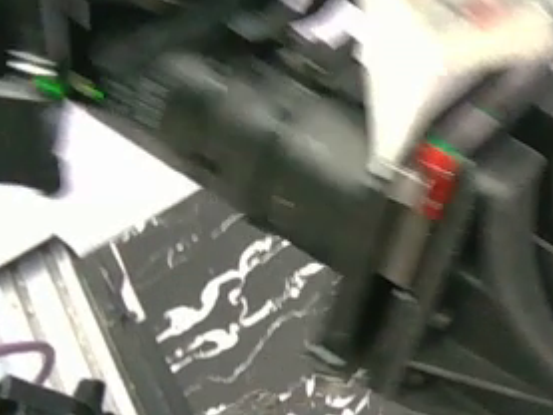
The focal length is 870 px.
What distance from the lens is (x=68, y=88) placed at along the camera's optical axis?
0.26 metres

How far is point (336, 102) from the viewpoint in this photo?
25.2cm

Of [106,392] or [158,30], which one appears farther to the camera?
[106,392]

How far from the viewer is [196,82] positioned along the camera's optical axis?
259 millimetres

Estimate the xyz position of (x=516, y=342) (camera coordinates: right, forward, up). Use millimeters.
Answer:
(67, 235, -37)

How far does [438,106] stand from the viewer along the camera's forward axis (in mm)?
212

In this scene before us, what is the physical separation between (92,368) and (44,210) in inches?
5.99

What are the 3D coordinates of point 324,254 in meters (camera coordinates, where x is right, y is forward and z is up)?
(0.014, 0.252, -0.013)

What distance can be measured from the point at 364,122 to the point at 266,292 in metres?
0.42

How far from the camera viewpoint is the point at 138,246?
2.461ft

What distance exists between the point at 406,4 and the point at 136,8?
8.9cm

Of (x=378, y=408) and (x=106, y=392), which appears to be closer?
(x=378, y=408)

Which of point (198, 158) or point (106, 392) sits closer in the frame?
point (198, 158)

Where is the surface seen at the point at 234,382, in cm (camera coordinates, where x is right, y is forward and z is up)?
(-2.7, 61.5, -12.1)

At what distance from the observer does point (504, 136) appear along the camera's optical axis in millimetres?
217

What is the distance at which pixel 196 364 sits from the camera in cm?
64.0

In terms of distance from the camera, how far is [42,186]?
26.7 cm

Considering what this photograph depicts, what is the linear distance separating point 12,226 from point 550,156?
60.4 cm

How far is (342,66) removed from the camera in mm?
257

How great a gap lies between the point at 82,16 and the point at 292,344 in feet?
1.30

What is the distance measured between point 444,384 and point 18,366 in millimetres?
509

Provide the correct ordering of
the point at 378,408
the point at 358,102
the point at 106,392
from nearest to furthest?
the point at 358,102
the point at 378,408
the point at 106,392

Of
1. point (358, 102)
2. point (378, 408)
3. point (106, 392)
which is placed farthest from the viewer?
point (106, 392)
